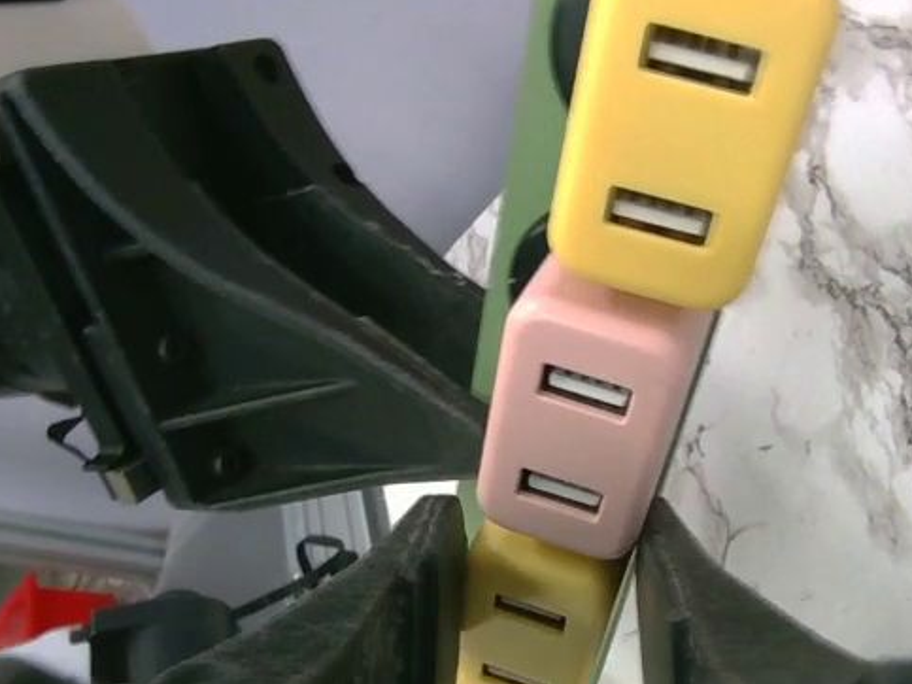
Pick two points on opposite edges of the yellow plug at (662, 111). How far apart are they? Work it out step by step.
Real span ≈ 2.5 cm
Endpoints: (573, 94), (797, 139)
Span in pixels = √((797 - 573)² + (139 - 94)²) = 228 px
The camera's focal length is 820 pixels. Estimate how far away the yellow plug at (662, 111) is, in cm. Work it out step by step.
Distance from the camera = focal length · real span / span in pixels = 820 · 2.5 / 228 = 9.0 cm
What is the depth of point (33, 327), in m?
0.208
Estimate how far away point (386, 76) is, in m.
0.505
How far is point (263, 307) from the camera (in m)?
0.172
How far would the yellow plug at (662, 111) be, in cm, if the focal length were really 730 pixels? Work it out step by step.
Distance from the camera = focal length · real span / span in pixels = 730 · 2.5 / 228 = 8.0 cm
